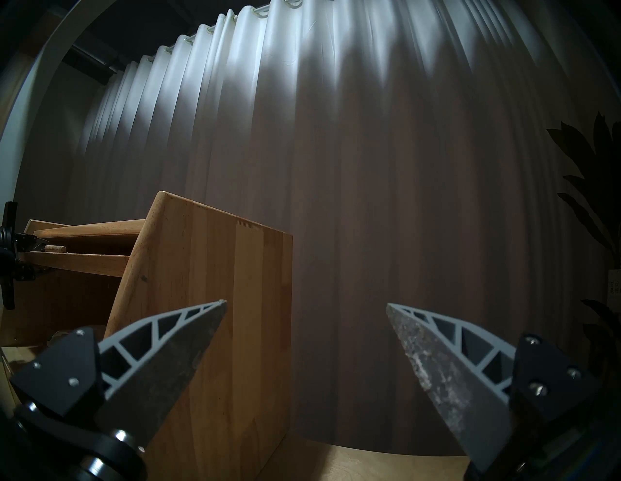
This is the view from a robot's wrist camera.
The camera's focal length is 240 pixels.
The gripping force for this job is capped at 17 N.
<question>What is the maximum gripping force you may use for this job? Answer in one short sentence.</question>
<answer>The maximum gripping force is 17 N.</answer>
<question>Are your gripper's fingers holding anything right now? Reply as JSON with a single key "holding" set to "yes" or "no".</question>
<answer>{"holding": "no"}</answer>
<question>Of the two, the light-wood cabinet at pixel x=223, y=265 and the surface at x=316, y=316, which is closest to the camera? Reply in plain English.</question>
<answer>The light-wood cabinet at pixel x=223, y=265, it seems.</answer>
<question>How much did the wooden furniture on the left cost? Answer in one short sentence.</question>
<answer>I can't tell its price from a photo.</answer>
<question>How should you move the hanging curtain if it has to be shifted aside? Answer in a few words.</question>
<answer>Slide it gently, without yanking.</answer>
